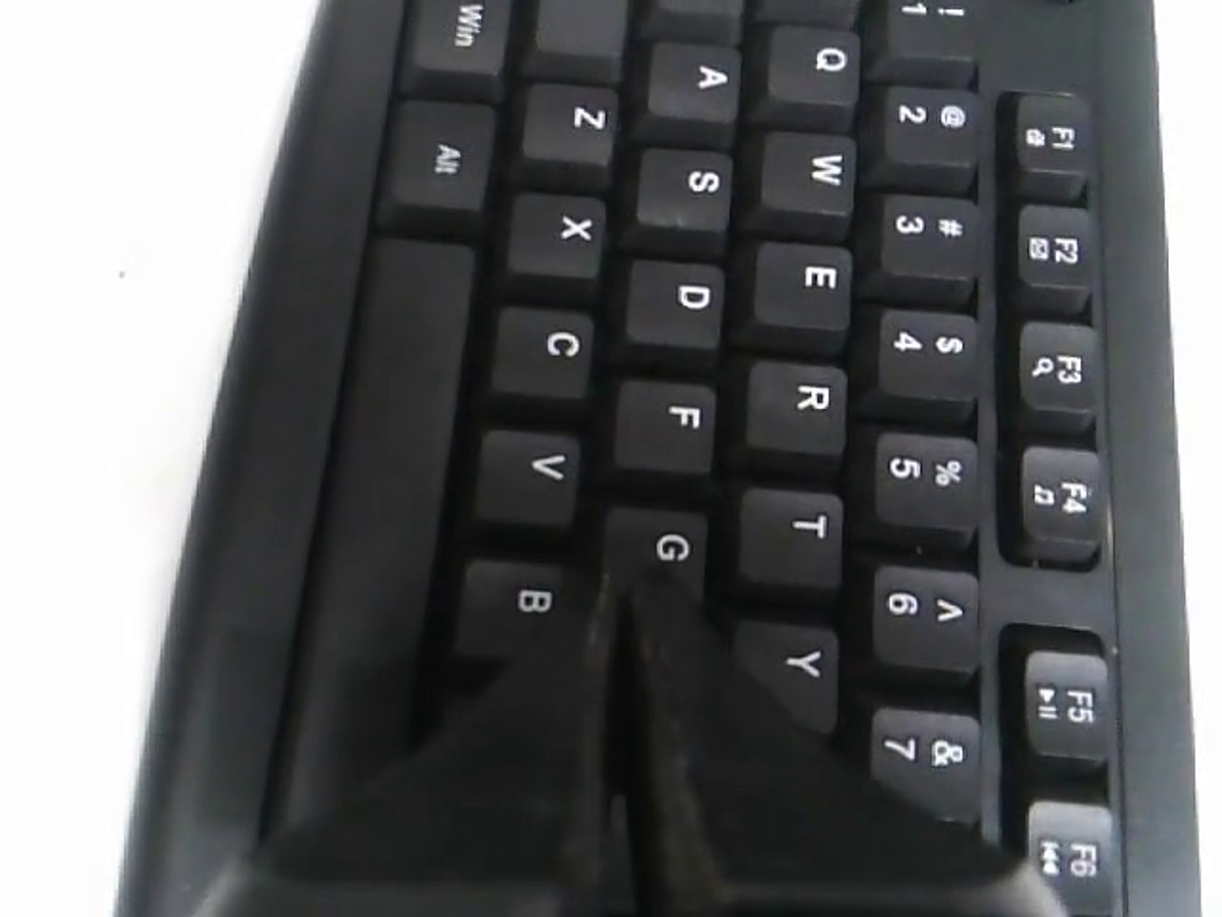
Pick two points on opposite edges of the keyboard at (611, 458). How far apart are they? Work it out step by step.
Actual size ≈ 14.4 cm
Edge pixels: (209, 458), (1175, 458)
Apparent size = 1175 - 209 = 966 px
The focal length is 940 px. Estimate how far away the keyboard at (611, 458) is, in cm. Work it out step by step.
Depth = focal length · actual size / apparent size = 940 · 14.4 / 966 = 14.0 cm
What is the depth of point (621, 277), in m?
0.144
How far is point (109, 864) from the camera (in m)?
0.140
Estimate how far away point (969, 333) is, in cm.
14.1
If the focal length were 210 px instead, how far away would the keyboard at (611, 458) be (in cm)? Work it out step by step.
Depth = focal length · actual size / apparent size = 210 · 14.4 / 966 = 3.1 cm
